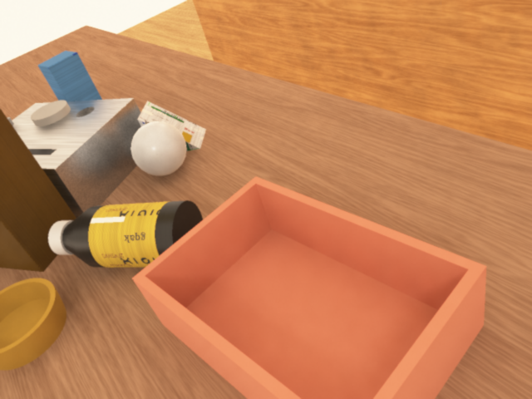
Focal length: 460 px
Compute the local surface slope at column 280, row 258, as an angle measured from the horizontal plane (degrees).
0
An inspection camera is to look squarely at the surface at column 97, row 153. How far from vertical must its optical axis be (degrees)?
90
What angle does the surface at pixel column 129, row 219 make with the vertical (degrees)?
74
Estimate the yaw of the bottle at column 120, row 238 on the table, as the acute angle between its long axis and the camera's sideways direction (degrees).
13
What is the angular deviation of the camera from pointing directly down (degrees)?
53
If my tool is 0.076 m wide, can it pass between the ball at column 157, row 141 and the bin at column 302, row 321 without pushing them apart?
yes
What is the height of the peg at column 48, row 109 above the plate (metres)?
0.009
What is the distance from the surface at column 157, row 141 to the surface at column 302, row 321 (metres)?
0.246
